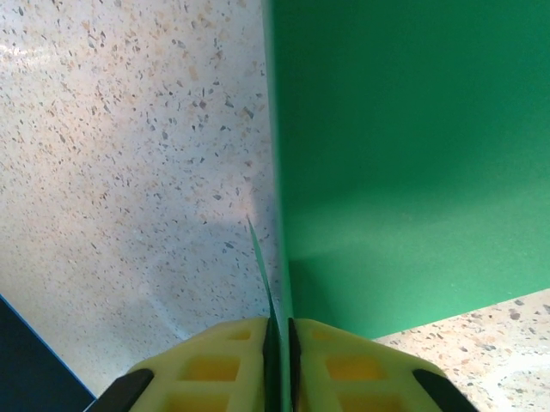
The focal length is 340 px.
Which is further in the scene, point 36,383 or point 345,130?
point 36,383

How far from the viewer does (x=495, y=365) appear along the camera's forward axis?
121mm

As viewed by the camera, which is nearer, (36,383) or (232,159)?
(232,159)

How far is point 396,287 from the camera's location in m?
0.121

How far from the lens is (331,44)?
9.2cm

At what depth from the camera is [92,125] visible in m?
0.170

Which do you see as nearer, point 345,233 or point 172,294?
point 345,233

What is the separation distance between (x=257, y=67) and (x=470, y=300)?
4.11 inches

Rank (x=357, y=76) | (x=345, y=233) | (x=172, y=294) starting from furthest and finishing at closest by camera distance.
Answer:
1. (x=172, y=294)
2. (x=345, y=233)
3. (x=357, y=76)

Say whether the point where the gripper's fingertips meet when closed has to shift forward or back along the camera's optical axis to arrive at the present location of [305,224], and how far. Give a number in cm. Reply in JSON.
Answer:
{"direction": "forward", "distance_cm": 3.0}

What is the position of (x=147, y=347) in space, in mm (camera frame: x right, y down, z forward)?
(-114, 122, 296)

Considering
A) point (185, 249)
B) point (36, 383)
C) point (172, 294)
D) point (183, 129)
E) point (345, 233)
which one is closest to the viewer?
point (345, 233)

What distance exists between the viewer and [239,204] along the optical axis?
145 millimetres

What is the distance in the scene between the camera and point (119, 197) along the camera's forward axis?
7.57 inches

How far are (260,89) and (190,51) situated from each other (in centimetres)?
3.0

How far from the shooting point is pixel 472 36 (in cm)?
7.7

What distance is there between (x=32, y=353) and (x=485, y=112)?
2.335 feet

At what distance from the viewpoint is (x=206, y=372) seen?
7.0 centimetres

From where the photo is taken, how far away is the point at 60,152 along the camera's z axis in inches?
7.86

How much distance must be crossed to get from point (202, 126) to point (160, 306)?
15.6cm

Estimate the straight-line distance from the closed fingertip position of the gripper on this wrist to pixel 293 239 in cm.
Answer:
4.3

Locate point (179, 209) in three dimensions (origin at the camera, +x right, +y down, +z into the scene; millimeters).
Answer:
(-49, 0, 169)

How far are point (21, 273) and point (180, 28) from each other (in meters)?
0.400

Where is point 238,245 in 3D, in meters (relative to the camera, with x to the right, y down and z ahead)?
(-0.018, 0.017, 0.159)

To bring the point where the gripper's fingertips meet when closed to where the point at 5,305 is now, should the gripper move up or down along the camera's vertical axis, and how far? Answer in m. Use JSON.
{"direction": "down", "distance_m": 0.124}

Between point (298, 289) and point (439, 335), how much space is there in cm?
5.6

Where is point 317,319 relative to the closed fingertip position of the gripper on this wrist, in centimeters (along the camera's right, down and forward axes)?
(1.6, 1.3, 5.3)
